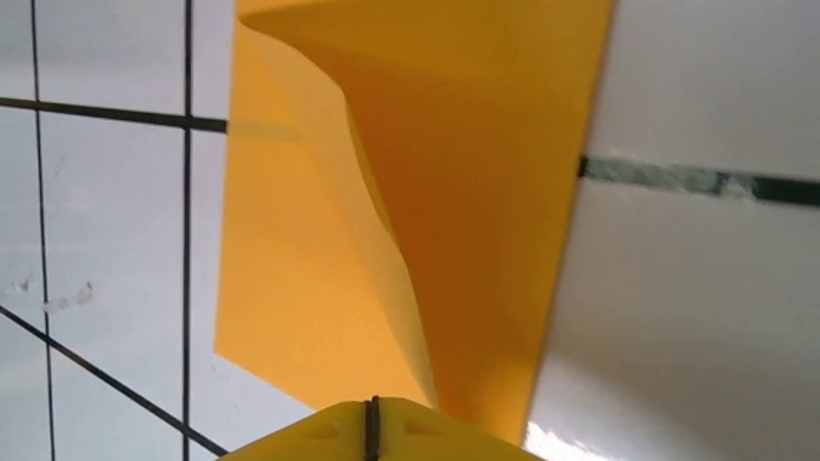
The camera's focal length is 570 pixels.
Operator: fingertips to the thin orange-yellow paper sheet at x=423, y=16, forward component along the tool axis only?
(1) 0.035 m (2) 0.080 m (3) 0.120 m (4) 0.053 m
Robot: 4
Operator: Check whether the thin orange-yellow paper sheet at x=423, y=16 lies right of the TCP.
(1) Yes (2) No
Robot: 1
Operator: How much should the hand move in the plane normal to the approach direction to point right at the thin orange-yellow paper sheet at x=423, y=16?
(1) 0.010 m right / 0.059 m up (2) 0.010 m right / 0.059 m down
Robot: 1
